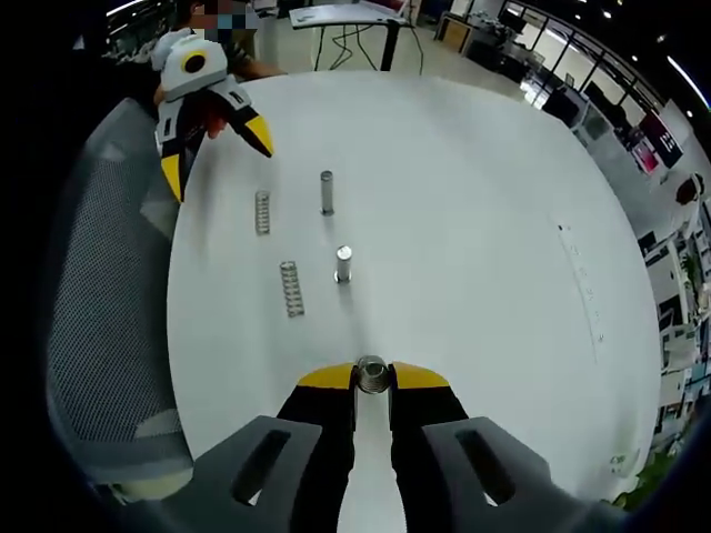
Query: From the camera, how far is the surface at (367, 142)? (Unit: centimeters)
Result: around 31.5 cm
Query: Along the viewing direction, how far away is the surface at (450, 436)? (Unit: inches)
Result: around 1.9 in
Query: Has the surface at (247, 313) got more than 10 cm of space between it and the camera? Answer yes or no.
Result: yes
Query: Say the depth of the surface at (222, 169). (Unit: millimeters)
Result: around 272 mm
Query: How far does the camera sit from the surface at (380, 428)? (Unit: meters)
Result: around 0.175 m
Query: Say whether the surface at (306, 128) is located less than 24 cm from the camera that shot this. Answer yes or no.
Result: no
